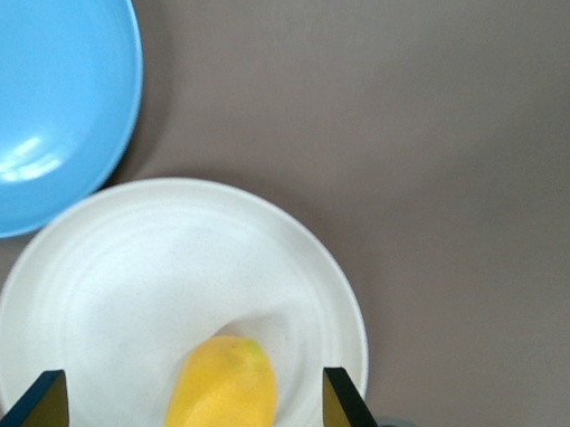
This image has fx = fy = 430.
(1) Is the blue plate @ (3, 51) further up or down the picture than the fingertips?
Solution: up
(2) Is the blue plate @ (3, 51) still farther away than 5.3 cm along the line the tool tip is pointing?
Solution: yep
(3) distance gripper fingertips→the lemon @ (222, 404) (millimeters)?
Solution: ~58 mm
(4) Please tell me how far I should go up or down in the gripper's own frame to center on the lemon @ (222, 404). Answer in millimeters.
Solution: down: 37 mm
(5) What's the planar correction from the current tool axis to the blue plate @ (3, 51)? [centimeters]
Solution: left: 11.5 cm / up: 14.5 cm
